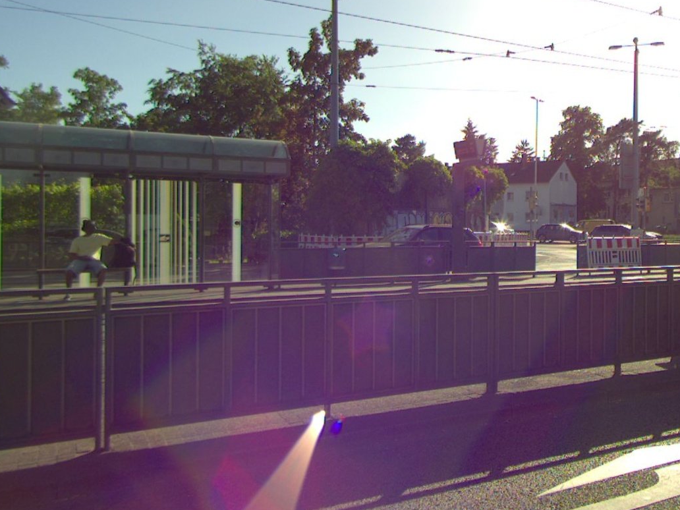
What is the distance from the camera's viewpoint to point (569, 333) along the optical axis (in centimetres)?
554

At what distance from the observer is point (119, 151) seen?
470 inches

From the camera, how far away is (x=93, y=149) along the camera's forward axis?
1182 cm

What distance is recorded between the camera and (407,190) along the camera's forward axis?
2700cm

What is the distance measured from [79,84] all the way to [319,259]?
116 feet

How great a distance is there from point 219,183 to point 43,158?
4497 centimetres

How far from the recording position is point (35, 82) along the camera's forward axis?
53.1 metres

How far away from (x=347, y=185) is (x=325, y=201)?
1004 mm

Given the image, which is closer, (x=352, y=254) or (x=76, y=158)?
(x=76, y=158)

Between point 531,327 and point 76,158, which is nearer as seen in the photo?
point 531,327

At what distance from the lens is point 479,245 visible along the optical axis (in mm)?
16246

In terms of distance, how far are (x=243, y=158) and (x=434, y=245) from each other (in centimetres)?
538

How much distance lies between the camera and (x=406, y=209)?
2696 cm

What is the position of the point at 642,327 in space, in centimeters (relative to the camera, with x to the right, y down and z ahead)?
(291, 69, 594)

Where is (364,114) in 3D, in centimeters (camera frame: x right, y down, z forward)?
(126, -661, 3172)

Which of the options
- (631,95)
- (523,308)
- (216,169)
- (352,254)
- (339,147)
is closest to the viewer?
(523,308)

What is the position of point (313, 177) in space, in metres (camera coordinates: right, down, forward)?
(-0.96, -2.89, 25.51)

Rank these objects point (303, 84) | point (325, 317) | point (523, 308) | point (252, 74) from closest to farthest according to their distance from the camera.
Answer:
point (325, 317) < point (523, 308) < point (303, 84) < point (252, 74)

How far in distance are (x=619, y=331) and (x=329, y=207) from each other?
64.5 ft

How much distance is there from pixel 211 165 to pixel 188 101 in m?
42.7

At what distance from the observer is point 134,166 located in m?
13.3

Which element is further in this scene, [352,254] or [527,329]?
[352,254]

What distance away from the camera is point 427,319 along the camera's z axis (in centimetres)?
498
